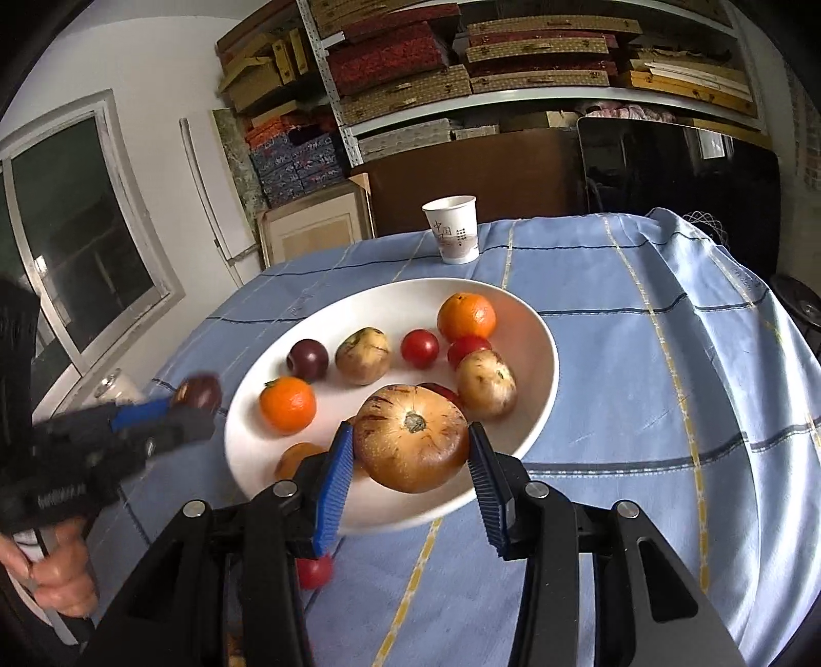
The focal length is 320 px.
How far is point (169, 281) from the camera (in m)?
1.111
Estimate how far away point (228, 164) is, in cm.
121.8
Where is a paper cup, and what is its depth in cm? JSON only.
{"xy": [451, 216], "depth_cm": 37.7}
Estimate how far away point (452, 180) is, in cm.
110.4
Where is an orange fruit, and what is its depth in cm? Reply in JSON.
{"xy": [466, 313], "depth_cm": 24.0}
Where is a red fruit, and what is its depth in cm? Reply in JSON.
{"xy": [420, 346], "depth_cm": 24.5}
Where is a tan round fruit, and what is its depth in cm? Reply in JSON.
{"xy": [411, 445], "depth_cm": 10.9}
